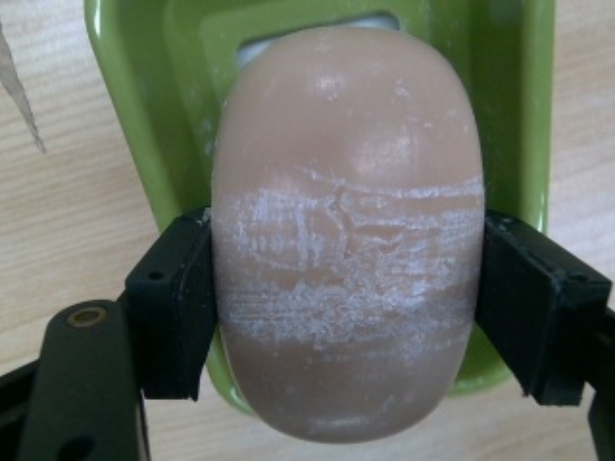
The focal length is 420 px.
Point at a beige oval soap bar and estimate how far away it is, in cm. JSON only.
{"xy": [348, 181], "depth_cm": 6.7}
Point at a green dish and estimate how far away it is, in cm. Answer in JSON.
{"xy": [170, 43], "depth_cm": 10.6}
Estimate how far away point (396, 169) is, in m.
0.068
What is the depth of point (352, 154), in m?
0.067
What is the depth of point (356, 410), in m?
0.078
